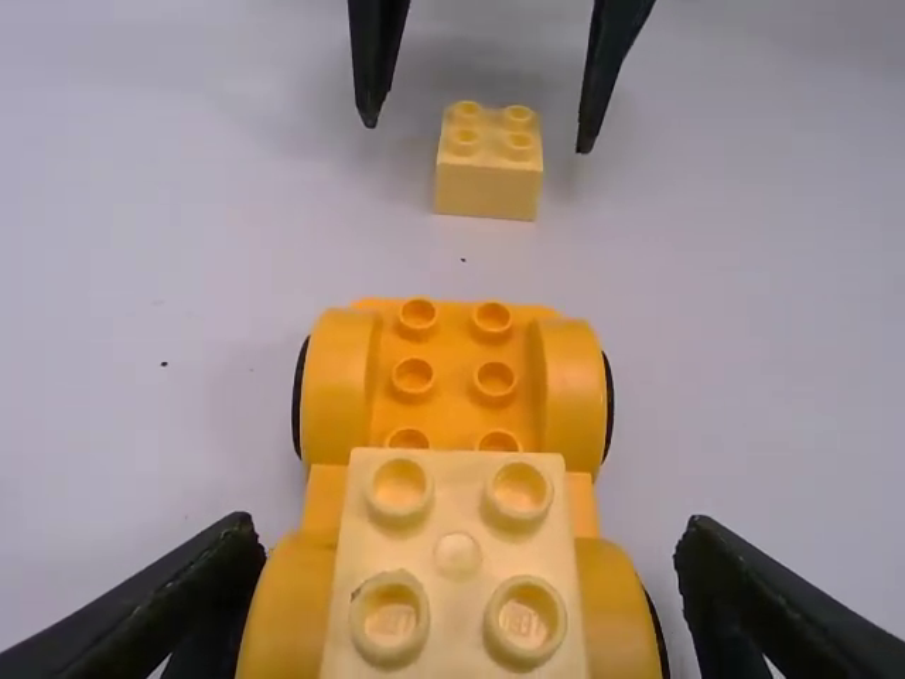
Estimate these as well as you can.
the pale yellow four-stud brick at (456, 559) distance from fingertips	2.4 centimetres
